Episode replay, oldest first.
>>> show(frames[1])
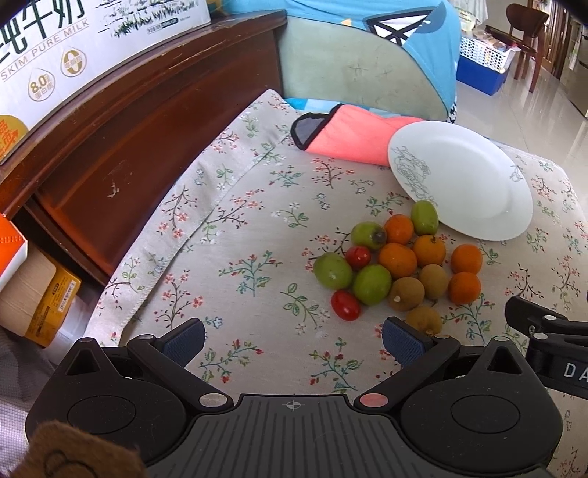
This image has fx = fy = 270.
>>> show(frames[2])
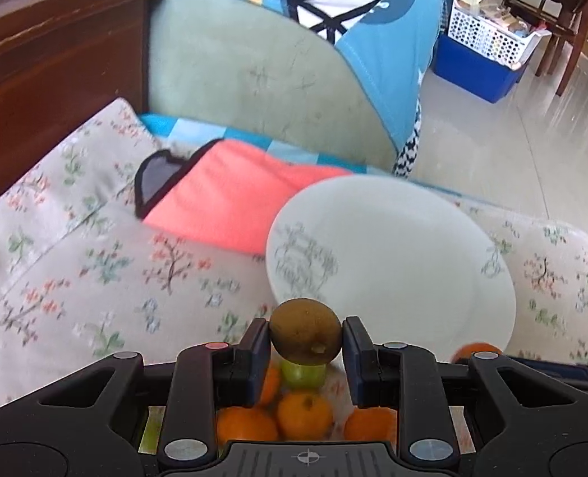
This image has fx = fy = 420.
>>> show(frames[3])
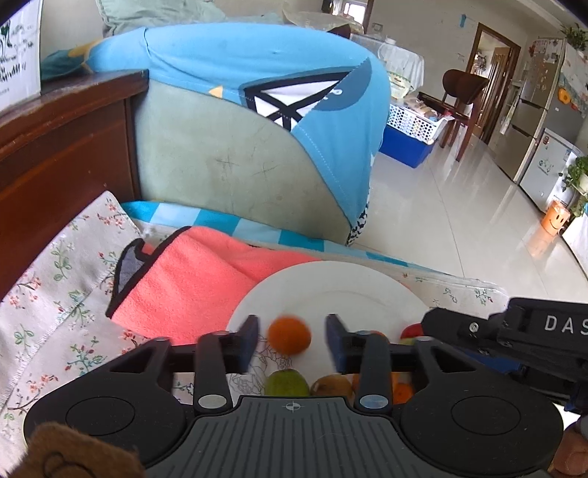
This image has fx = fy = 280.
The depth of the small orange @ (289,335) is 19 centimetres.
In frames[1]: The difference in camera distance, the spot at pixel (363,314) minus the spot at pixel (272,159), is -13 centimetres.
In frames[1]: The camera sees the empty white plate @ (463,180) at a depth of 29 centimetres.
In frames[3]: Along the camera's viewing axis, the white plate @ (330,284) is 25 centimetres out.
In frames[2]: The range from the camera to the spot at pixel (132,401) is 8 centimetres.
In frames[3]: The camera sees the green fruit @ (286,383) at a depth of 16 centimetres.
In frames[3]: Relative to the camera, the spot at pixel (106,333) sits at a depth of 19 centimetres.
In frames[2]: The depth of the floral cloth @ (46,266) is 28 centimetres.
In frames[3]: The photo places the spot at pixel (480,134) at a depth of 350 centimetres.
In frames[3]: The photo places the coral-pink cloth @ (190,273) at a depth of 22 centimetres.
